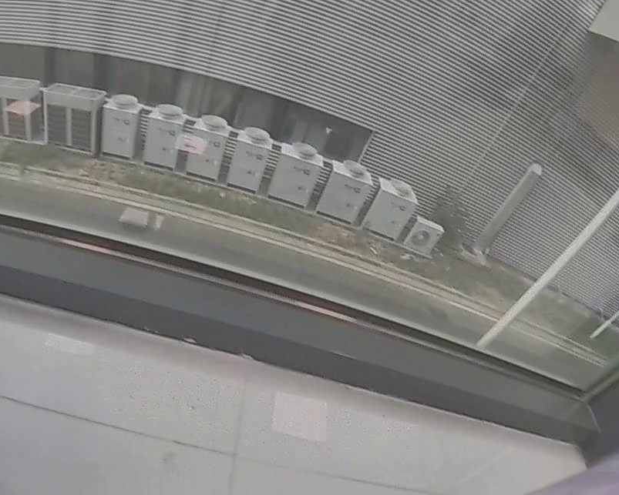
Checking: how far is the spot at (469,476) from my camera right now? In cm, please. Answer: 46.6
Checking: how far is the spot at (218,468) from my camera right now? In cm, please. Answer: 35.9
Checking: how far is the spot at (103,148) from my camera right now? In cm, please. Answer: 41.8
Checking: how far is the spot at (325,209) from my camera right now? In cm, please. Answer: 46.2
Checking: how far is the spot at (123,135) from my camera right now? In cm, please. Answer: 41.2
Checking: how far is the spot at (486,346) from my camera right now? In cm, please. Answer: 57.9
